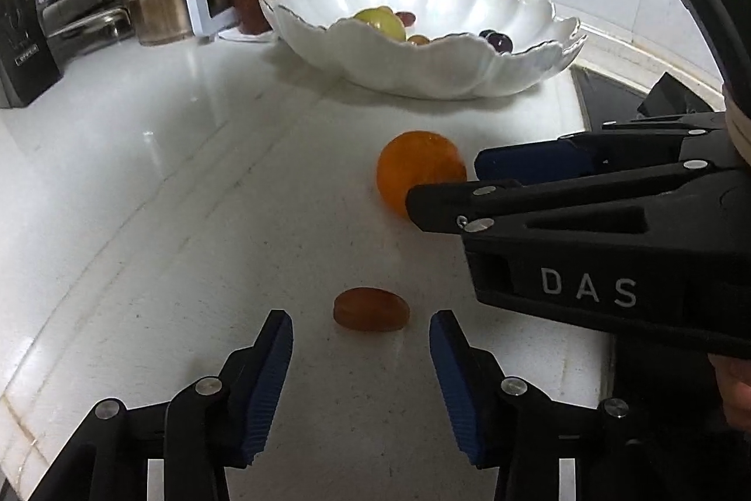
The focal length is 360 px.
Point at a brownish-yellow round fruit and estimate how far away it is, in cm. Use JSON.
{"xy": [417, 157], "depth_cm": 16.1}
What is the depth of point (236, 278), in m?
0.158
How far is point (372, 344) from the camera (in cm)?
13.8
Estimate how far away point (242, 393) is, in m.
0.071
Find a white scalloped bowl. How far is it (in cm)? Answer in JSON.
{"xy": [453, 78], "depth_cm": 20.8}
